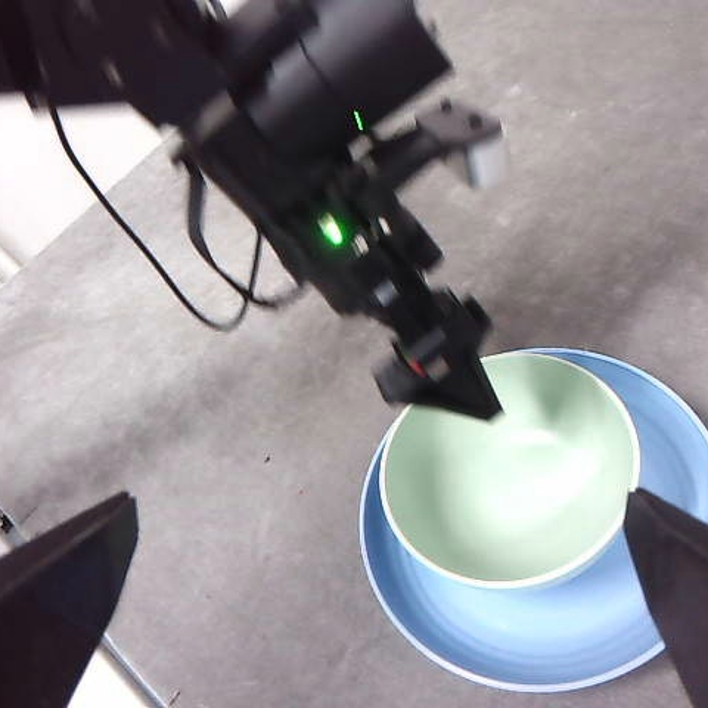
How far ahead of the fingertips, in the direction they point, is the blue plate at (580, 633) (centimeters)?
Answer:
That'd be 15.5 cm.
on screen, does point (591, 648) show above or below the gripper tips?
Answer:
In the 2D image, point (591, 648) is below the gripper tips.
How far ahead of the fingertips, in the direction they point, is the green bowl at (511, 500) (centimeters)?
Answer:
That'd be 22.6 cm.
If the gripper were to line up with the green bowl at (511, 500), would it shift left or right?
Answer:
I'm going with right.
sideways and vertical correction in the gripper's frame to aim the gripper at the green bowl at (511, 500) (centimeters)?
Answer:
Move 7.6 cm right and 15.0 cm down.
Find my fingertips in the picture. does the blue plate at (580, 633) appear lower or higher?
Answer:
The blue plate at (580, 633) is lower in the picture.
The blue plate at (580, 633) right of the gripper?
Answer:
yes
